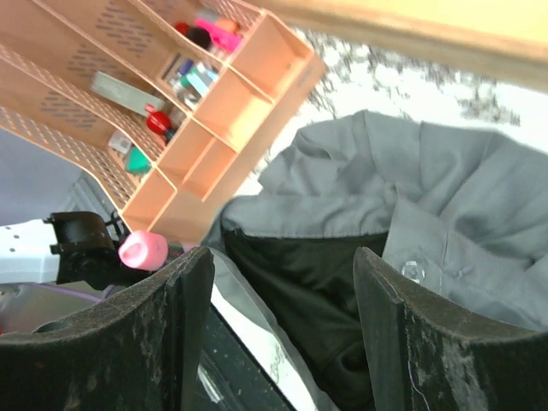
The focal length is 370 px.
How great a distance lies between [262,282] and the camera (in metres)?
0.360

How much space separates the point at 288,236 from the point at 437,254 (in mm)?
154

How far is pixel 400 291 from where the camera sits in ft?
0.306

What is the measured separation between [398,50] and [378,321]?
0.429m

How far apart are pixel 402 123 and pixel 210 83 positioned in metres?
0.305

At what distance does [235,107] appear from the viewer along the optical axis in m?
0.518

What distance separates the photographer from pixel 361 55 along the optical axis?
1.578ft

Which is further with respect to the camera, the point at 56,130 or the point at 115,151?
the point at 115,151

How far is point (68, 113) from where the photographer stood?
0.637 m

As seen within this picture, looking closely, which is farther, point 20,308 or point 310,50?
point 20,308

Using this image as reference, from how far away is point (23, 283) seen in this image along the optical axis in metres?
0.440

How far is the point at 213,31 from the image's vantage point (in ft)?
2.039

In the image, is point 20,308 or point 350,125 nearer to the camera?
point 350,125

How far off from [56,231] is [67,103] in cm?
27.6

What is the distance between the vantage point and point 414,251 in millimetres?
239

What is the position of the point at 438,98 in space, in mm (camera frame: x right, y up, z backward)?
(186, 121, -408)

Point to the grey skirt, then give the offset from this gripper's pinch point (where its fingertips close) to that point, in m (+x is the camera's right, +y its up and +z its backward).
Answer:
(478,188), offset (0.180, 0.035, -0.173)

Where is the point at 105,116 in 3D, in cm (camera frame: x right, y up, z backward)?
(-25.0, 13.3, -56.5)
